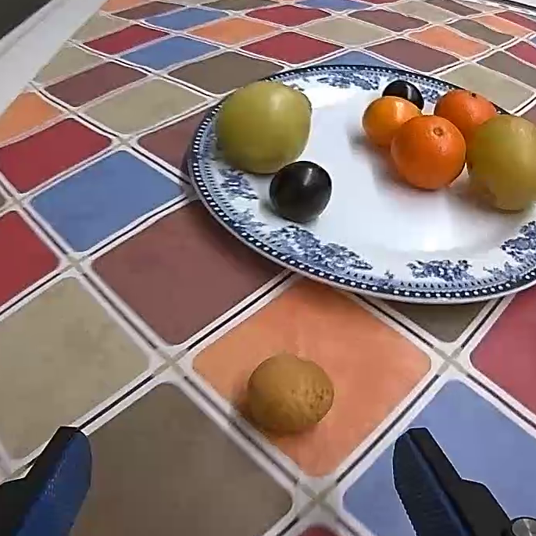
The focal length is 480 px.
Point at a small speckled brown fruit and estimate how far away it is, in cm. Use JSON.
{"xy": [289, 396], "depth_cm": 14.7}
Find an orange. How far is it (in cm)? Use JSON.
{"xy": [428, 149], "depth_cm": 21.7}
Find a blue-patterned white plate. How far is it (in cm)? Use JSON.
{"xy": [385, 237], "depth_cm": 21.4}
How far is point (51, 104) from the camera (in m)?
0.330
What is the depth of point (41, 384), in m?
0.178
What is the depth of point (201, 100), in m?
0.313
